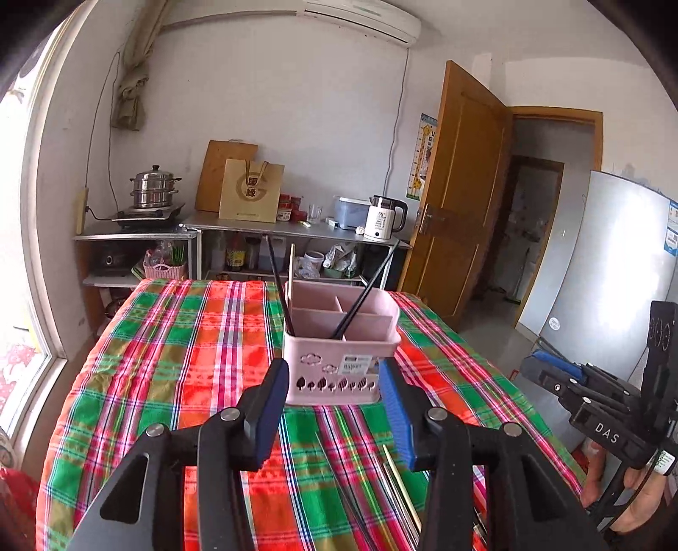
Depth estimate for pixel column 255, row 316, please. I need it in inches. 19.8
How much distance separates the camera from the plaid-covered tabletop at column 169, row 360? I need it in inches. 13.1
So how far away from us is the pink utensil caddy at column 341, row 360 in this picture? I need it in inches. 12.3
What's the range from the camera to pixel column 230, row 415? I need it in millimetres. 74
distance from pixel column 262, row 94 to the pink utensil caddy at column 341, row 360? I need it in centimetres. 163.0
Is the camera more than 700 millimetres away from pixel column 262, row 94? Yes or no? yes
